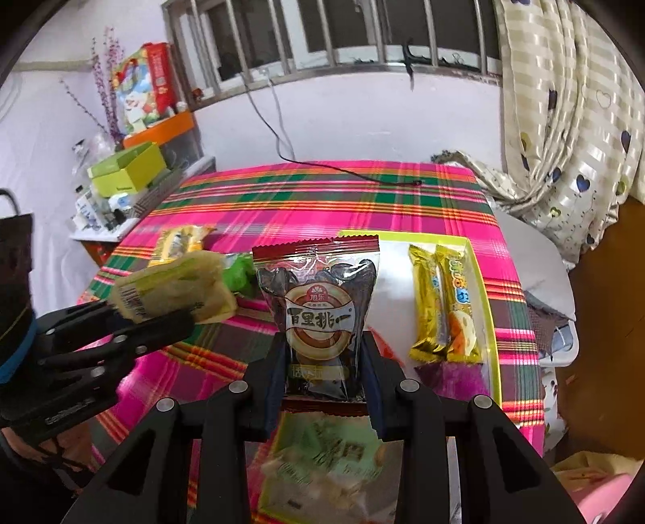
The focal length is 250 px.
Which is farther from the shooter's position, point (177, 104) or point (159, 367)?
point (177, 104)

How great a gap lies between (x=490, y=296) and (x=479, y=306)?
0.173ft

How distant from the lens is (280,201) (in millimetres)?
423

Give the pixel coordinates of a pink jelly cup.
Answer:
(387,347)

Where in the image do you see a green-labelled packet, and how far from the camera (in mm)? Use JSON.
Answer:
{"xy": [323, 456], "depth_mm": 116}

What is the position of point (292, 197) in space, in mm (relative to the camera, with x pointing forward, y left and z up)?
(427, 52, 138)

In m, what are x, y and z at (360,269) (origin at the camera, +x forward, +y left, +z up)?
(0.122, -0.019, 0.002)

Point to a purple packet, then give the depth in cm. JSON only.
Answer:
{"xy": [452, 379], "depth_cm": 13.8}

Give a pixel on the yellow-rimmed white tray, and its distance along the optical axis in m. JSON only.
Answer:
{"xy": [490, 323], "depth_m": 0.171}

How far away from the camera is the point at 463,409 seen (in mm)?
67

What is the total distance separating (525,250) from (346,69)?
680 mm

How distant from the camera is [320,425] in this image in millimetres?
128

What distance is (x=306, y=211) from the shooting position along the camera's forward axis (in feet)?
1.264

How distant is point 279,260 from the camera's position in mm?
127

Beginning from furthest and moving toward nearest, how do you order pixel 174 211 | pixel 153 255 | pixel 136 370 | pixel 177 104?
pixel 177 104 → pixel 174 211 → pixel 153 255 → pixel 136 370

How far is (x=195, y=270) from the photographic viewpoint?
127mm

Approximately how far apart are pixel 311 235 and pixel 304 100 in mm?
531

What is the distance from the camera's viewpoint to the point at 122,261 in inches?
15.72

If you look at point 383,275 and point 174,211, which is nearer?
point 383,275

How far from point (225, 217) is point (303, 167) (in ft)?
0.709

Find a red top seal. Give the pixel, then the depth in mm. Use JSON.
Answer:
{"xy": [319, 315], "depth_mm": 116}

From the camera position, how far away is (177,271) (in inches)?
4.80
